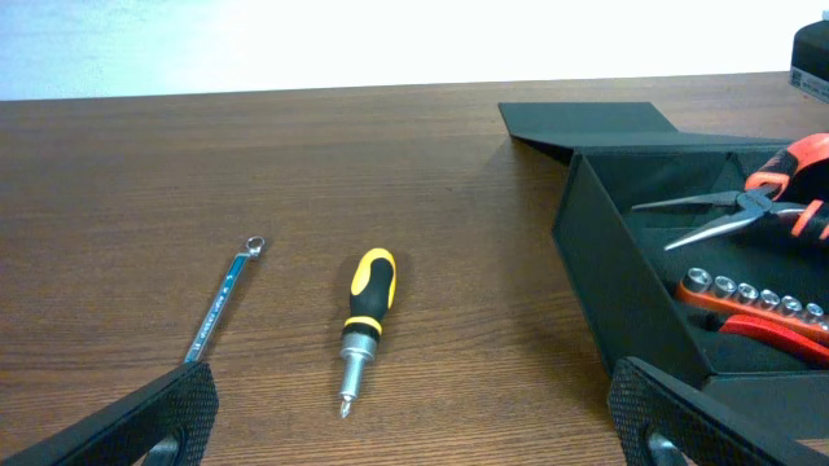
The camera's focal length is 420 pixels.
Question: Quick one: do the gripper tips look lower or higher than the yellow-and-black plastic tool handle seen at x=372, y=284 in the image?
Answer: Lower.

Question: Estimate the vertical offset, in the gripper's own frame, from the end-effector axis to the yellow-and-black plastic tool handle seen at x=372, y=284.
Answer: 8.2 cm down.

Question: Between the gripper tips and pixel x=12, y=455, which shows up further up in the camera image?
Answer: The gripper tips.

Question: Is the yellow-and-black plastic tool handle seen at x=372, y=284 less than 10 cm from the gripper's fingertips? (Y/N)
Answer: N.

